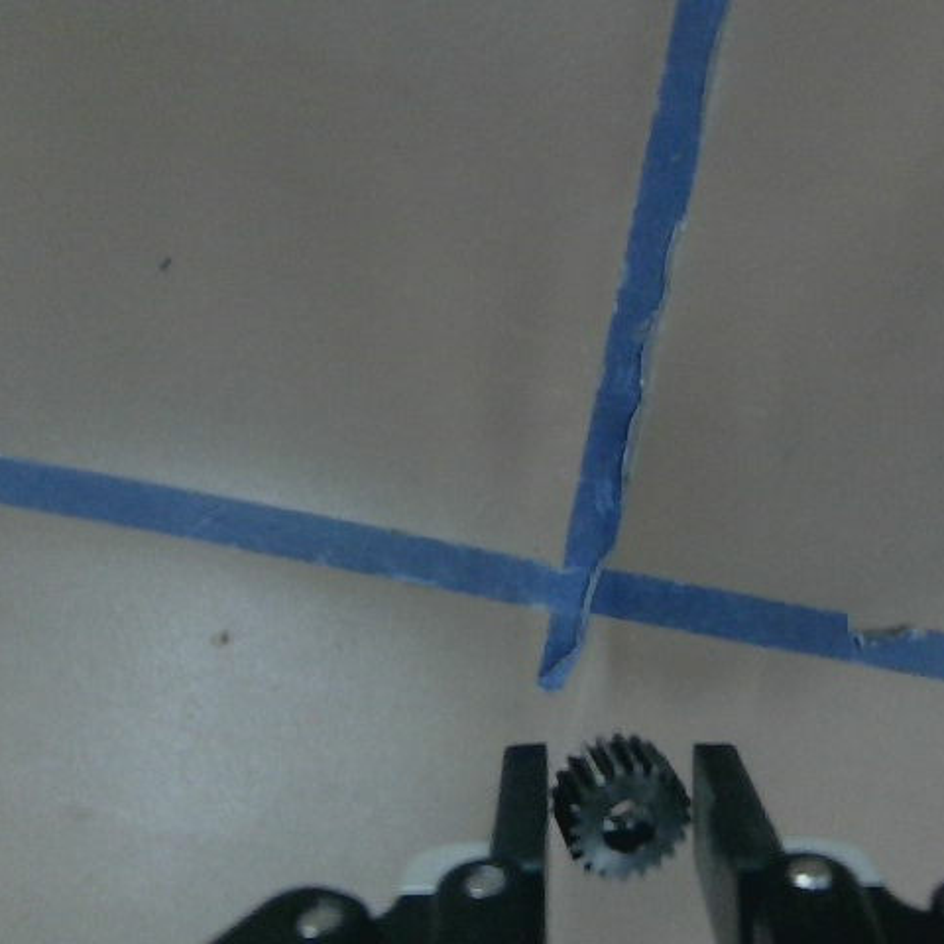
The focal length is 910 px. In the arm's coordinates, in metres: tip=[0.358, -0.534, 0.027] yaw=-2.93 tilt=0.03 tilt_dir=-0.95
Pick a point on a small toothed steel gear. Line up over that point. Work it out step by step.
Small toothed steel gear: at (620, 801)
Going straight down, the gripper lands at: (620, 801)
Offset right in the image ~ 0.000 m
Offset up in the image ~ 0.001 m
Image right, in the arm's axes = (cos(yaw), sin(yaw)) = (cos(-2.93), sin(-2.93)) = (-0.978, -0.210)
Image up, in the arm's axes = (-sin(yaw), cos(yaw)) = (0.210, -0.978)
Move = offset right * image right + offset up * image up = 0.000 * (-0.978, -0.210) + 0.001 * (0.210, -0.978) = (0.000, -0.001) m
Target = tip + move = (0.358, -0.534) + (0.000, -0.001) = (0.358, -0.535) m
Length of the move = sqrt(0.000**2 + (-0.001)**2) = 0.001 m
Already lined up (within 0.02 m)? 0.001 < 0.02, so yes
